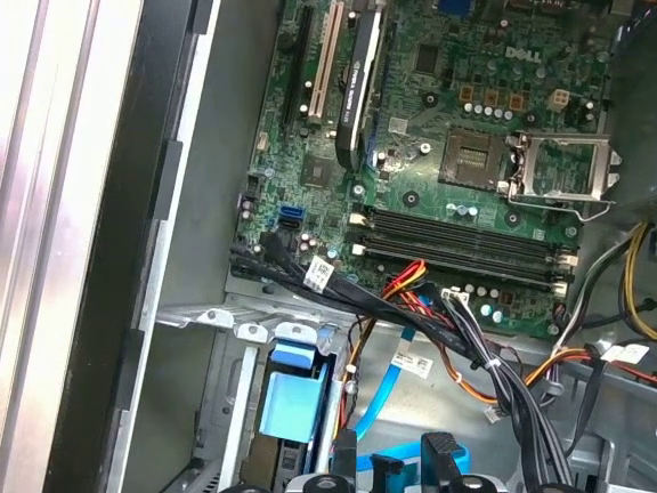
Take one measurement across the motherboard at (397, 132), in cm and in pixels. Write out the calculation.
Physical size ≈ 24.7 cm
Endpoints: (264, 104), (608, 178)
Size in pixels = sqrt((608 - 264)^2 + (178 - 104)^2) = 352 px
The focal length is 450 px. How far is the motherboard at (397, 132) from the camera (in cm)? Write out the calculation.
Depth = focal length * physical size / size in pixels = 450 * 24.7 / 352 = 31.6 cm
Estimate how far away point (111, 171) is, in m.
0.172
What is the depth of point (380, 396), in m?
0.283
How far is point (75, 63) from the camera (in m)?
0.354
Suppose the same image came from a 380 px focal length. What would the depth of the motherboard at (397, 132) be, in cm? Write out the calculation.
Depth = focal length * physical size / size in pixels = 380 * 24.7 / 352 = 26.7 cm
